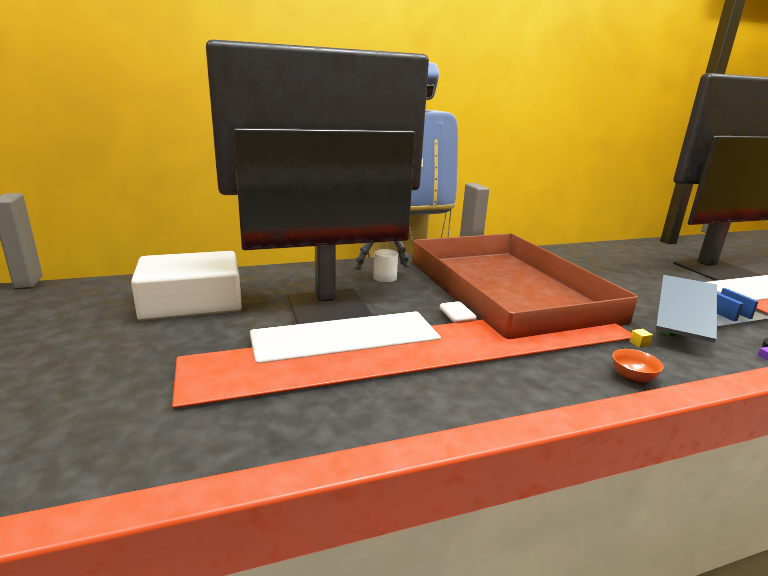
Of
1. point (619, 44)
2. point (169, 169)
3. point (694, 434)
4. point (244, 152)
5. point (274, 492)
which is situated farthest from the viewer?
point (619, 44)

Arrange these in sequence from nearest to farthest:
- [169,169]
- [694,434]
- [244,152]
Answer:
[694,434], [244,152], [169,169]

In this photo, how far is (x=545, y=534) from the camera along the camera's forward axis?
1293mm

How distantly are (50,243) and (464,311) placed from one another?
2282 millimetres

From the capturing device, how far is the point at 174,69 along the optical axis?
2.46 meters

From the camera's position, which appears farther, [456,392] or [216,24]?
[216,24]

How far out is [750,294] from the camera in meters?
1.81

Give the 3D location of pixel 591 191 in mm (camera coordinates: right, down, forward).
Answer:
(1520, -707, 3584)

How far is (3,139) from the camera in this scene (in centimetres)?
234.4

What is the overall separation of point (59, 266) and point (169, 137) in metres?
0.92

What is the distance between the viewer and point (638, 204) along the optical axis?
3.78 metres

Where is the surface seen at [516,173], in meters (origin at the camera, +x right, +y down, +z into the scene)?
(0.900, -0.778, 3.324)

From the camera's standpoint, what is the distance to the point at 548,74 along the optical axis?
312.5 cm

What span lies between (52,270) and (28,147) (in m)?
0.64

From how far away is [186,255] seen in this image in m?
1.60

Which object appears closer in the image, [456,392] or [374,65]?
[456,392]

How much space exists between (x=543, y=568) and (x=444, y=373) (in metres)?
0.63

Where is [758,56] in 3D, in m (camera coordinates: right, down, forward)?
(2.764, -1.708, 3.610)

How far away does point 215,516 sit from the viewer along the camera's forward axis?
773 mm

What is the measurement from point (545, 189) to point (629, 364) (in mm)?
2359

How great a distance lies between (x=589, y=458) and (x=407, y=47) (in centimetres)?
247.9

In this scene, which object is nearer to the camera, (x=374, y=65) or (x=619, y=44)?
(x=374, y=65)

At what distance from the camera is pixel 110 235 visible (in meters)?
2.65
